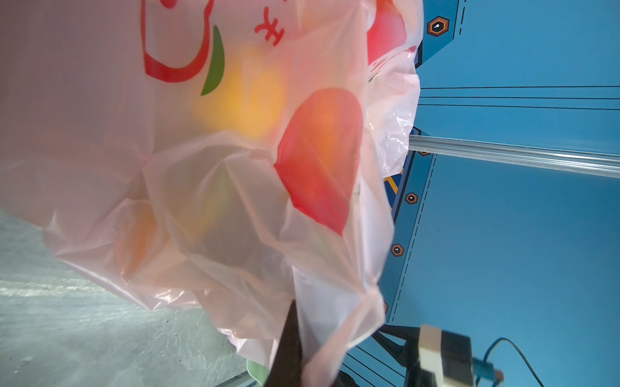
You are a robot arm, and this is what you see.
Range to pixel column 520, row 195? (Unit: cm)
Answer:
68.4cm
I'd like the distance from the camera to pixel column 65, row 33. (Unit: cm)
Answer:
11.7cm
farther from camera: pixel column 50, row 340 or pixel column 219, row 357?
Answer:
pixel column 219, row 357
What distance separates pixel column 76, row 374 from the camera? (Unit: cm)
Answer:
16.5cm
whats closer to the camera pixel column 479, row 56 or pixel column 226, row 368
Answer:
pixel column 226, row 368
